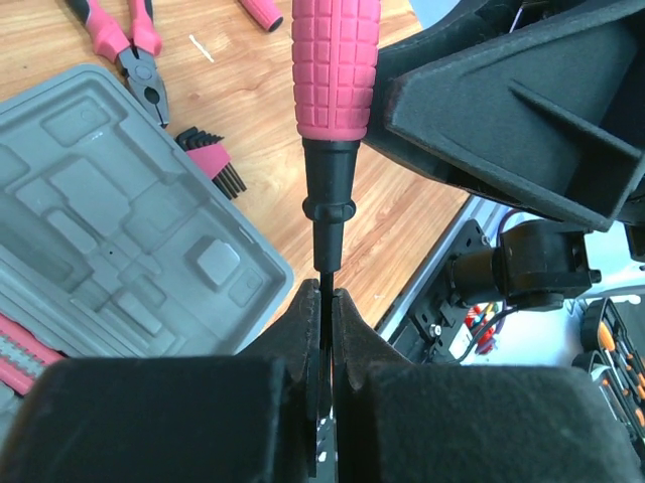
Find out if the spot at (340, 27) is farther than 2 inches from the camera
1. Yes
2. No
1
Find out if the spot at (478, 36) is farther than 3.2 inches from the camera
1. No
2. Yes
2
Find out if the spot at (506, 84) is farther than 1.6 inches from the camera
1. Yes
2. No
1
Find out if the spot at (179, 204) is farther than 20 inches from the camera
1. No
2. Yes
1
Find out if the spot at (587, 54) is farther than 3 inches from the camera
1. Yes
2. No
1
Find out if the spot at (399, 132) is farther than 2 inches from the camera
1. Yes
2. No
1
